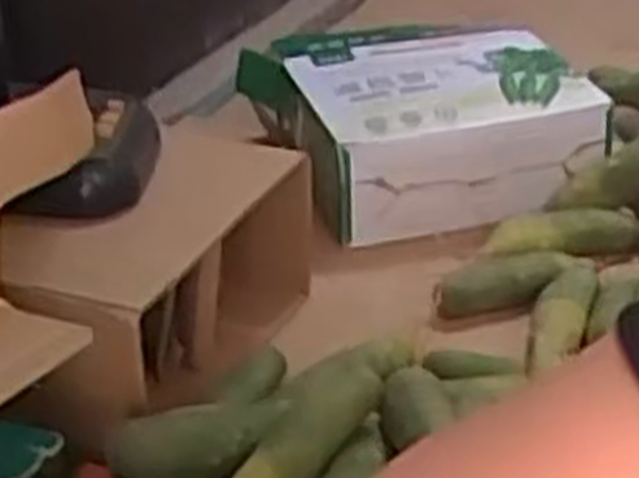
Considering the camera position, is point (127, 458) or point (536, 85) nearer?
point (127, 458)

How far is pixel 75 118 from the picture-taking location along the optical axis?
2.791 feet

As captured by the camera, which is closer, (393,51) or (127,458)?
(127,458)

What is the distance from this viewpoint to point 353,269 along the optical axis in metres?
1.488

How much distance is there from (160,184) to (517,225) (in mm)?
448

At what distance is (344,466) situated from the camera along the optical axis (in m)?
0.981

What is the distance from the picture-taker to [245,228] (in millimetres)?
1274

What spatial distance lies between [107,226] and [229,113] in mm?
555

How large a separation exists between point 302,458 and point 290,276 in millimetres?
460

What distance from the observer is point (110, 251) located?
122.9 cm

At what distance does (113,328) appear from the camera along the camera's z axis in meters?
1.033

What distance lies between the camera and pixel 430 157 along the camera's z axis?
4.973 ft

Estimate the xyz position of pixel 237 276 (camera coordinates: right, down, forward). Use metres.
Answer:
(-0.086, 0.040, 1.338)

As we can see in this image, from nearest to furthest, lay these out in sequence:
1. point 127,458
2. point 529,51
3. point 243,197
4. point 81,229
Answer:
point 127,458, point 81,229, point 243,197, point 529,51

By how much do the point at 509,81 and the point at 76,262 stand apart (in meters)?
0.635

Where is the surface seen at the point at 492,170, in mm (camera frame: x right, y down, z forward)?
(215, -85, 1527)

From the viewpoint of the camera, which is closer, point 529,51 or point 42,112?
point 42,112

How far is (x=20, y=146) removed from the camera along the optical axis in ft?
2.716

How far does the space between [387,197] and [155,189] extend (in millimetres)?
327

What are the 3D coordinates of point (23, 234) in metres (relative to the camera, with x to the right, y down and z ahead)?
(-0.271, -0.003, 1.184)

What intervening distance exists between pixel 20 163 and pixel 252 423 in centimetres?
29.8

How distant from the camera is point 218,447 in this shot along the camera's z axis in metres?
1.013

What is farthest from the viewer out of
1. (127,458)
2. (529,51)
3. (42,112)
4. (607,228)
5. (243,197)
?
(529,51)
